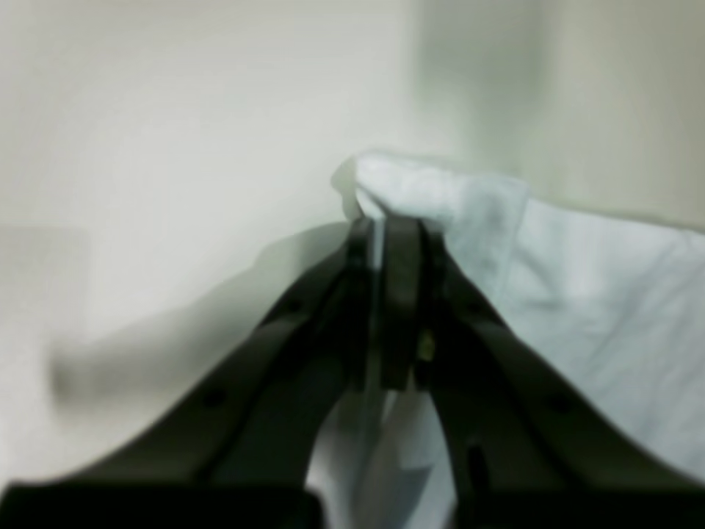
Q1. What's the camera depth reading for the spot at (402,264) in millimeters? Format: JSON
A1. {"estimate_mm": 100}

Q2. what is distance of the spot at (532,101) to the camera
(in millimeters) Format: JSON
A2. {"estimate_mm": 132}

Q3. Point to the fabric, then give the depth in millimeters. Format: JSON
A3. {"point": [653, 308], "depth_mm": 142}

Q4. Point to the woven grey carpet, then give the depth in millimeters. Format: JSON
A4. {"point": null, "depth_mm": null}

